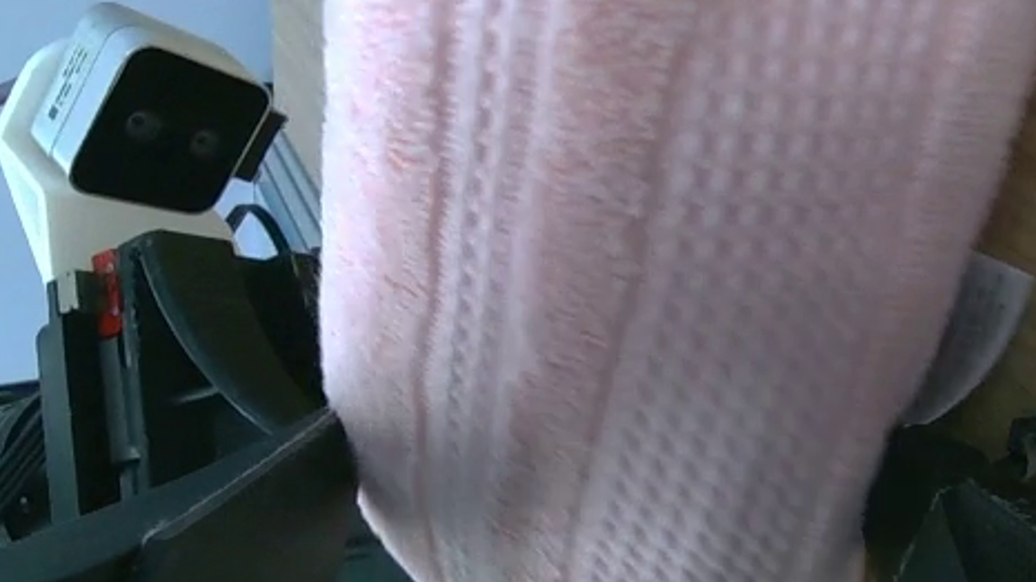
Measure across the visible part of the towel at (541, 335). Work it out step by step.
True size ≈ 9.0 cm
Edges: (323, 334), (936, 337)
Apparent size = √((936 - 323)² + (337 - 334)²) = 613 px
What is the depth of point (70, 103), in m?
0.20
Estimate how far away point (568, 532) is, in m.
0.13
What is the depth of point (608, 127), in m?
0.10
